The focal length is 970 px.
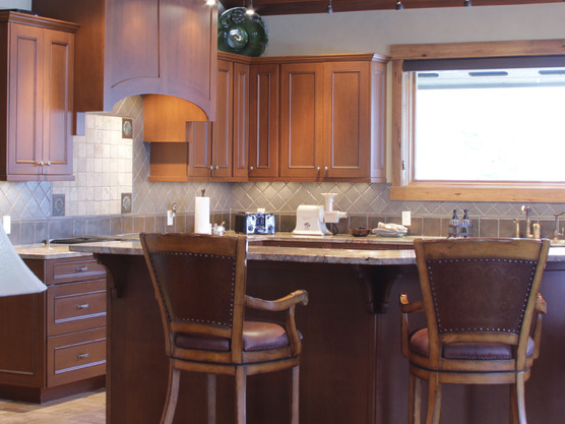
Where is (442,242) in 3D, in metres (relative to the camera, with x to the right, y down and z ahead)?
(0.55, 0.10, 3.39)

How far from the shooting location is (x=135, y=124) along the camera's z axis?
283 inches

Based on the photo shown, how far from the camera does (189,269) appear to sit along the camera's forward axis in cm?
360

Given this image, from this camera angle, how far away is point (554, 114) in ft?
25.7

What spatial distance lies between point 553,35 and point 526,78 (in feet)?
1.41

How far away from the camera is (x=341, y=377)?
4.10 meters

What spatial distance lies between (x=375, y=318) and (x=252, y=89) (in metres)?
4.24

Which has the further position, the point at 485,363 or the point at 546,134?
the point at 546,134

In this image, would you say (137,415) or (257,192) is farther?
(257,192)

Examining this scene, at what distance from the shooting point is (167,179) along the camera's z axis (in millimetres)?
7371

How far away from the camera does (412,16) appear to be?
7950mm

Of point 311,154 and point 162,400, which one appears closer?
point 162,400

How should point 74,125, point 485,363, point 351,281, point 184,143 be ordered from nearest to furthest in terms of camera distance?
point 485,363 < point 351,281 < point 74,125 < point 184,143

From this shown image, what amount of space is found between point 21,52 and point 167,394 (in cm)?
262

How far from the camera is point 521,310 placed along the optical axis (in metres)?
3.44

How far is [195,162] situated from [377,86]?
1.62 meters

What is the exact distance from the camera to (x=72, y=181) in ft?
21.5

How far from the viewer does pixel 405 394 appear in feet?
13.4

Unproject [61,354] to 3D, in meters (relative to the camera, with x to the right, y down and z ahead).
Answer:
(-1.30, 0.83, 5.70)

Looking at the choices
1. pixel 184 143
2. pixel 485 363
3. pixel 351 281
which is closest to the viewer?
pixel 485 363

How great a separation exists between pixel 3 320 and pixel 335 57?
350cm

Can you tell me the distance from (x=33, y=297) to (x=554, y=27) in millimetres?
4490

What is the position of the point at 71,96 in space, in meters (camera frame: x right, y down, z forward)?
(-1.33, -0.73, 6.08)
